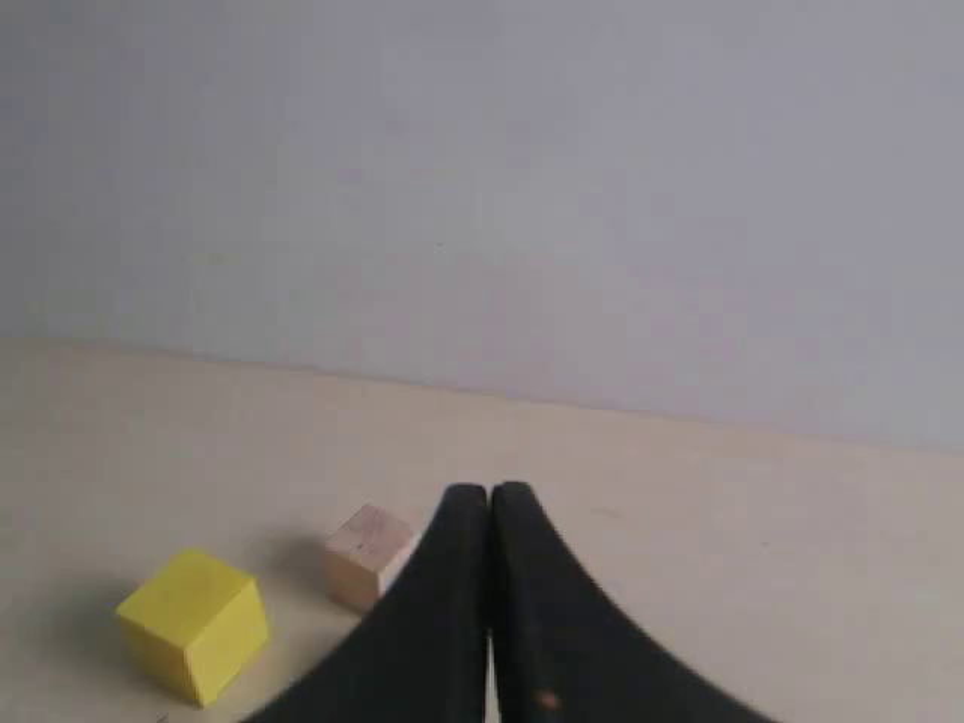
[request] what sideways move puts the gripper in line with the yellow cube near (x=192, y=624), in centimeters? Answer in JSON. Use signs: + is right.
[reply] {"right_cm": -17.0}
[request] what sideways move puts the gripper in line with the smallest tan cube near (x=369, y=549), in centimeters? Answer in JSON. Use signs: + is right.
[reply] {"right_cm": -7.3}
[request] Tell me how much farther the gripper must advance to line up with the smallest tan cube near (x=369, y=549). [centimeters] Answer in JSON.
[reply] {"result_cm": 32.9}
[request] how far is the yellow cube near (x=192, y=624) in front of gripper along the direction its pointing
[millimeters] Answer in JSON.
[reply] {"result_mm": 259}
